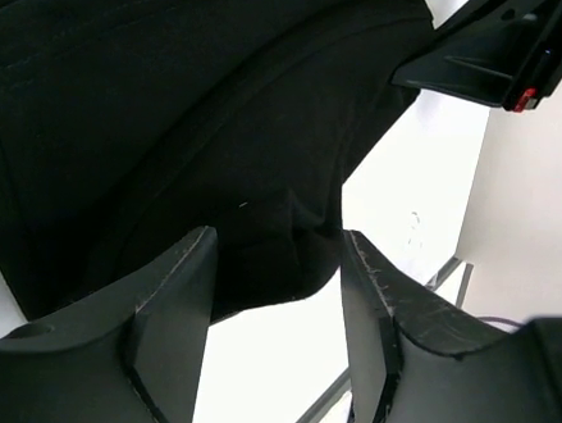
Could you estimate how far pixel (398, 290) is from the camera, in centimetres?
9.7

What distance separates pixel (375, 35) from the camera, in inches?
11.8

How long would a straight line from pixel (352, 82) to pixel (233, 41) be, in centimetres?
9.6

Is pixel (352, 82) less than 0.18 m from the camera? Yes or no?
No

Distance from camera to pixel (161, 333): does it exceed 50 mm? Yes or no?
Yes

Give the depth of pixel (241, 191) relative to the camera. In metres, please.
0.245

